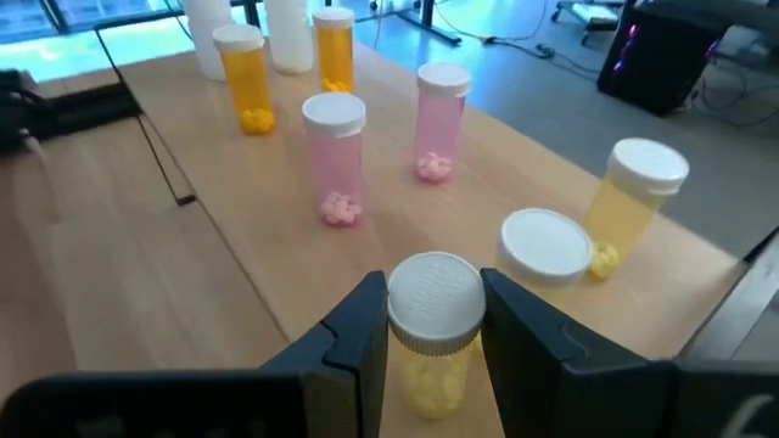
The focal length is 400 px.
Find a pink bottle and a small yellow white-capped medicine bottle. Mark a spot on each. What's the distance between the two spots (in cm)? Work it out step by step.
Pink bottle: pixel (442, 77), depth ≈ 18.7 cm
Small yellow white-capped medicine bottle: pixel (433, 285), depth ≈ 9.6 cm
Gap across the image ≈ 8.5 cm
Depth gap = 18.7 - 9.6 = 9.1 cm
Total distance = √(gap across the image² + depth gap²) = √(8.5² + 9.1²) = 12.5 cm
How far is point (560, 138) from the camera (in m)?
2.09
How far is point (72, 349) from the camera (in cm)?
29.7
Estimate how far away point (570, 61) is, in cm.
279.8
